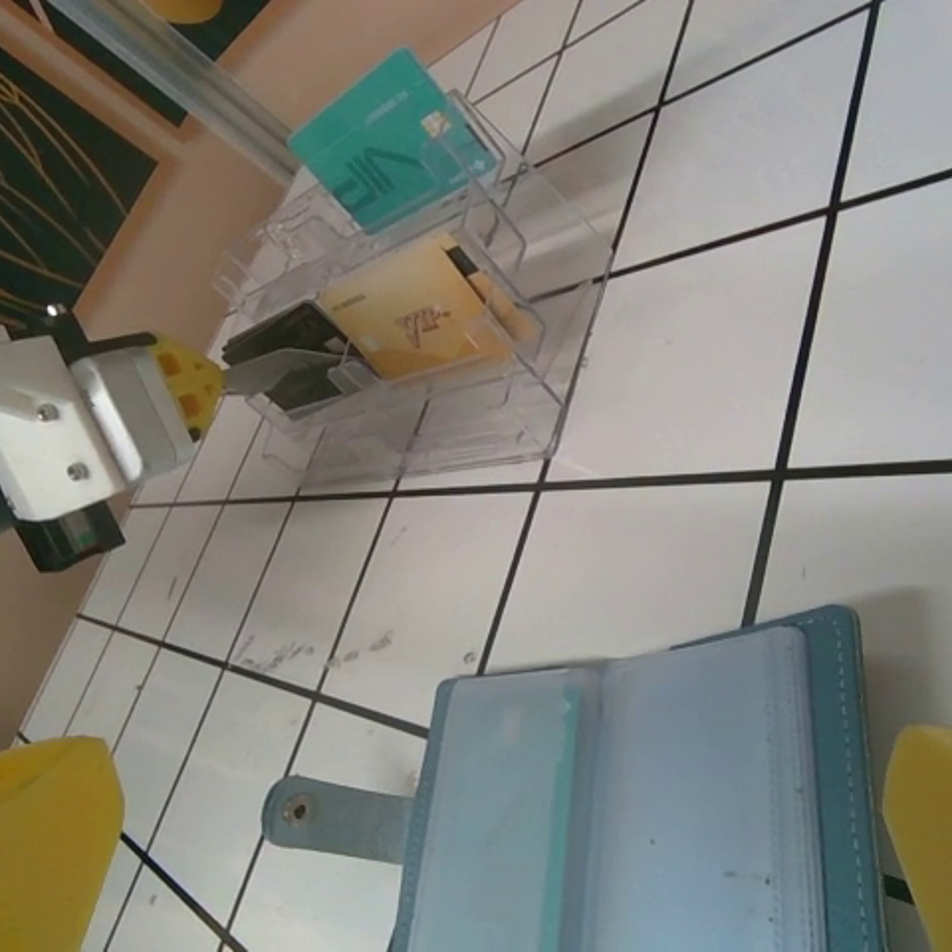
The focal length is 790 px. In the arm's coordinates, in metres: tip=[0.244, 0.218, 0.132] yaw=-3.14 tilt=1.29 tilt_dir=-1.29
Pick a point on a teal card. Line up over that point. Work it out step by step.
Teal card: pixel (389, 147)
Spot straight below the gripper: (868, 914)
Offset right in the picture ~ -0.064 m
Offset up in the picture ~ 0.266 m
Picture right, in the arm's axes = (cos(yaw), sin(yaw)) = (cos(-3.14), sin(-3.14)) = (-1.000, -0.002)
Picture up, in the arm's axes = (-sin(yaw), cos(yaw)) = (0.002, -1.000)
Move = offset right * picture right + offset up * picture up = -0.064 * (-1.000, -0.002) + 0.266 * (0.002, -1.000) = (0.065, -0.266) m
New position = tip + move = (0.244, 0.218) + (0.065, -0.266) = (0.309, -0.048) m
Distance to move = sqrt(0.065**2 + (-0.266)**2) = 0.274 m
Already lined up (within 0.02 m)? 0.274 >= 0.02, so no
